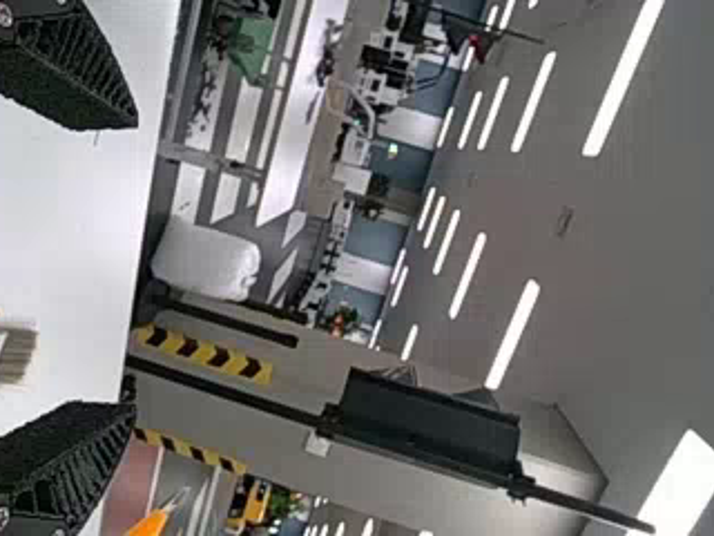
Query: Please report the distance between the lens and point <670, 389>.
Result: 246.1 cm.
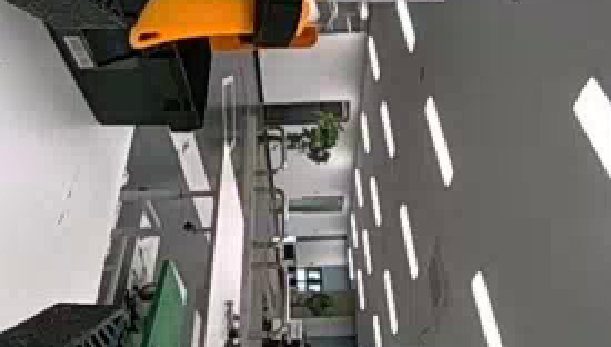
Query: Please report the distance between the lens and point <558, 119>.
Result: 324.4 cm.
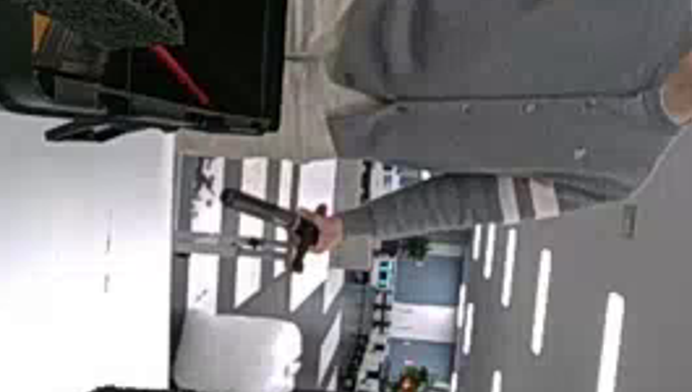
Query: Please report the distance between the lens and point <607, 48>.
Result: 93.3 cm.
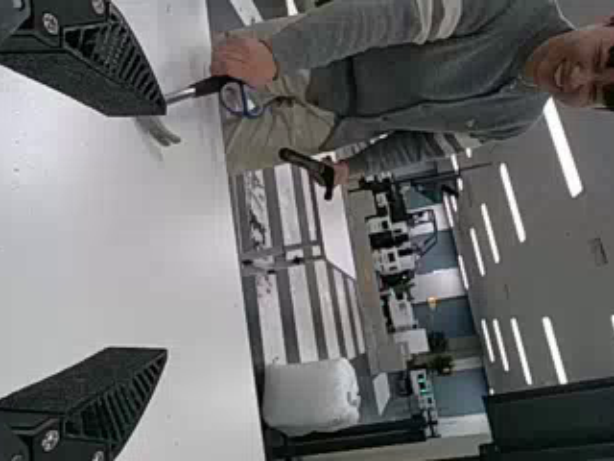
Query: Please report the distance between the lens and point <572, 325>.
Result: 489.0 cm.
